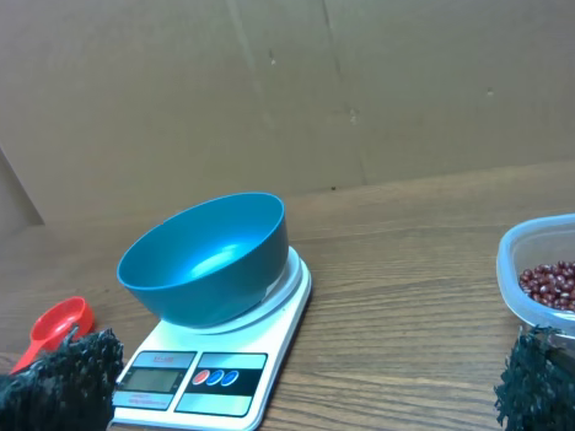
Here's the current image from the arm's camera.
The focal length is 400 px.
Q1. Image-space vertical direction needed to move the white scale near (195, 381) onto the blue bowl near (235, 236): up or down?
A1. Up.

Q2. Is the gripper located right or left of the white scale near (195, 381) in the camera view?
A2. Right.

Q3. Right or left — which way should the gripper go to back away from the blue bowl near (235, 236)?
A3. Right.

Q4. Assess: does a 90 mm forward motion of the gripper take the fingertips past the white scale near (195, 381)? Return a boolean.
A4. False

